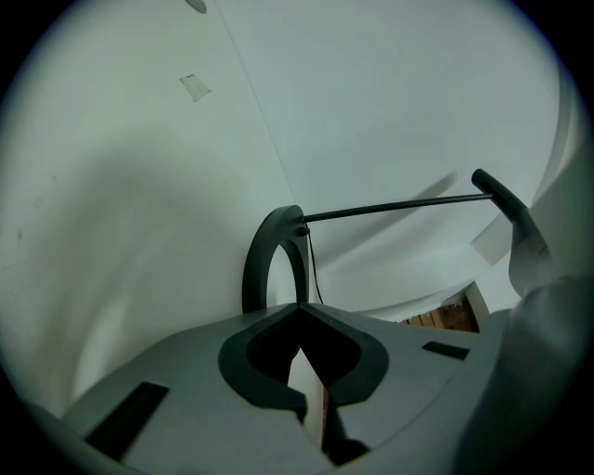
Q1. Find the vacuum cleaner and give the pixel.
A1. I can't see the vacuum cleaner here.

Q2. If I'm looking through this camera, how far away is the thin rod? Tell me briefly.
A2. I'd estimate 0.172 m.

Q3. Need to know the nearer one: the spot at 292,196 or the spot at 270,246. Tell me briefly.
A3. Closer: the spot at 270,246

